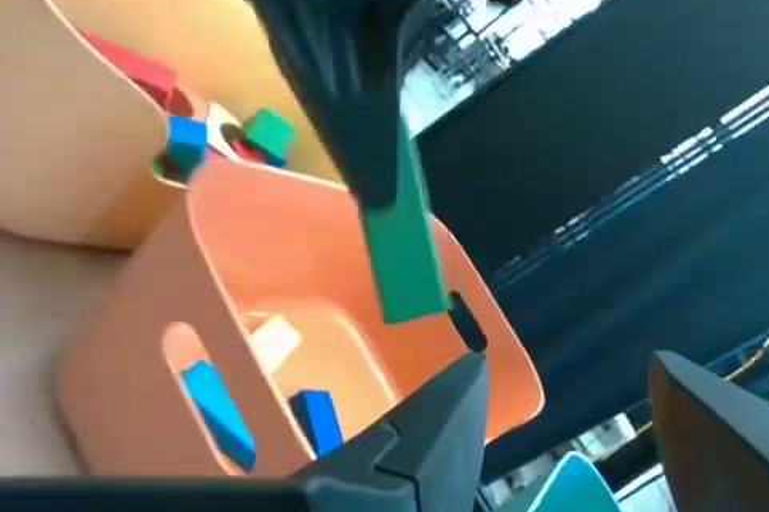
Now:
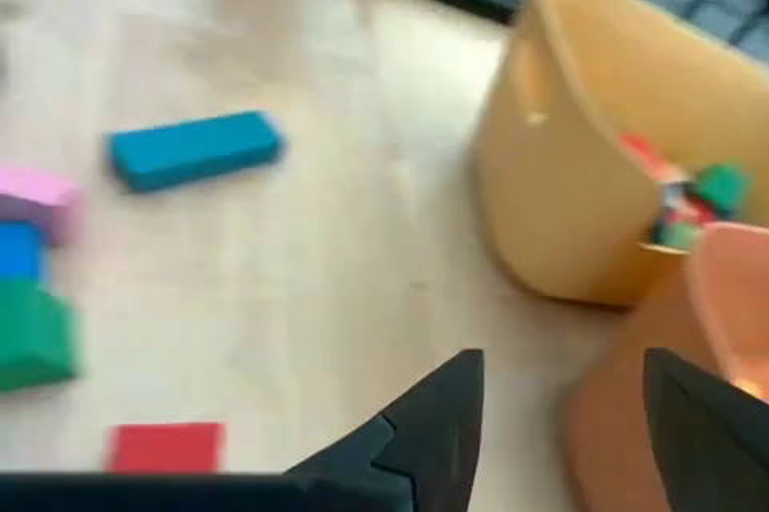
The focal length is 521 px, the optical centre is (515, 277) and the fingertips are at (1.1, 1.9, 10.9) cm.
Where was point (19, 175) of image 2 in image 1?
out of view
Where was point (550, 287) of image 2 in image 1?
[32, 228]
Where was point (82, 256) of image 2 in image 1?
out of view
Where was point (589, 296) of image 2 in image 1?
[89, 239]
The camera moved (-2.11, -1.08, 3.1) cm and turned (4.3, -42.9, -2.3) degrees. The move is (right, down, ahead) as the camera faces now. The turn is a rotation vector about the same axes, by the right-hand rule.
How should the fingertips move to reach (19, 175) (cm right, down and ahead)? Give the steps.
Match in image 1: out of view, so can't triangulate
Depth by eye: about 18.3 cm
Right of the camera: about -17.6 cm
Down from the camera: about -3.6 cm
From the fingertips = (right, down, depth) - fingertips = (-17.6, -3.6, 18.3) - (1.1, 1.9, 10.9) = (-18.7, -5.5, 7.4) cm
Is that point where the fingertips would close? no
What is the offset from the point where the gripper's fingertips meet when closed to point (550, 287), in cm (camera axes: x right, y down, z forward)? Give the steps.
Match in image 1: (32, 228)
Lens distortion: small, but the shift is too small to rely on once the turn is undone
Depth by eye: about 30.0 cm
Right of the camera = (x - centre x) * depth / focal length = (550 - 515) * 30.0 / 521 = 2.0 cm
Down from the camera = (y - centre y) * depth / focal length = (287 - 277) * 30.0 / 521 = 0.6 cm
From the fingertips = (right, down, depth) - fingertips = (2.0, 0.6, 30.0) - (1.1, 1.9, 10.9) = (0.9, -1.3, 19.1) cm
Is that point where the fingertips would close? no
